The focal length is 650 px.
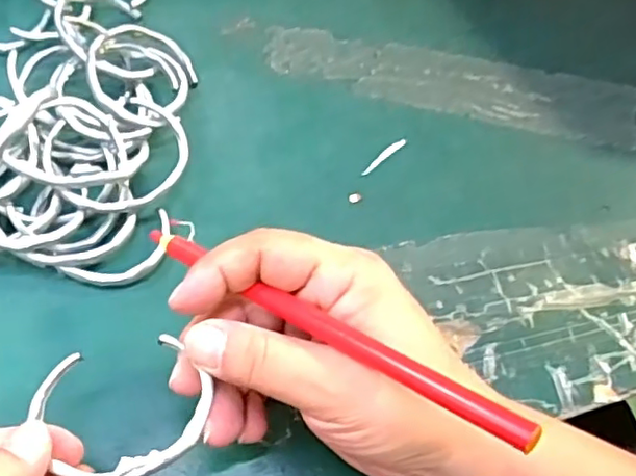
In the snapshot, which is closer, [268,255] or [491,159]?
[268,255]

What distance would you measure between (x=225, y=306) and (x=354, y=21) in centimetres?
21.2

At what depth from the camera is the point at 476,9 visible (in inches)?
15.87

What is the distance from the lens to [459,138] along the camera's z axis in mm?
355

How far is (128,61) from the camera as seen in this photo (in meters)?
0.341

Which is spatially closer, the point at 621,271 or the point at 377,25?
the point at 621,271

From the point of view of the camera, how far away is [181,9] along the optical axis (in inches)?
14.72

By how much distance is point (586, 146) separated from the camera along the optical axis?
0.363 m

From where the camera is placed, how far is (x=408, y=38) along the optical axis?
38.3 cm

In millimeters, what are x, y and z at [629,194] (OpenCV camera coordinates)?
(154, -20, 354)

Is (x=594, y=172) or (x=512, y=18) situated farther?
(x=512, y=18)

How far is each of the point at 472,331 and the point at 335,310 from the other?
101 mm

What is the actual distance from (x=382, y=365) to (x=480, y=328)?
0.351ft

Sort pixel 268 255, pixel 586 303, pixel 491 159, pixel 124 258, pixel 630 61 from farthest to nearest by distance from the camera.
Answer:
pixel 630 61, pixel 491 159, pixel 586 303, pixel 124 258, pixel 268 255

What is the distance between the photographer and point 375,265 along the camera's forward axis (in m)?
0.235

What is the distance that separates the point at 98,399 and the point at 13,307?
2.29 inches

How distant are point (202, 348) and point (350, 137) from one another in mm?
166

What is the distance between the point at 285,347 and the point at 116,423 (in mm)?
97

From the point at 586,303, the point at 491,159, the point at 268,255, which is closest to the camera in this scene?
the point at 268,255

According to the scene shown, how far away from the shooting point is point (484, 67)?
38.0 centimetres

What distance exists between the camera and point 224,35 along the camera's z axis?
1.216 ft

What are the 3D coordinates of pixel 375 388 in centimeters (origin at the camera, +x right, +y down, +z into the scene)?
(1.8, 4.9, 20.9)

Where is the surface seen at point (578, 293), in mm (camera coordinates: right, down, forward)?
(120, 27, 320)
